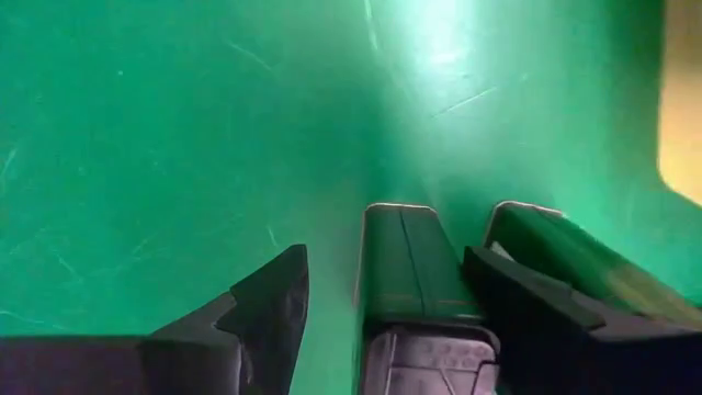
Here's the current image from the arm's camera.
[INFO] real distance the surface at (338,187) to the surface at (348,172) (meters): 0.008
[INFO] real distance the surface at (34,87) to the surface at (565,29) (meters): 0.210
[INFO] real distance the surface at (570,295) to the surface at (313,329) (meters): 0.131
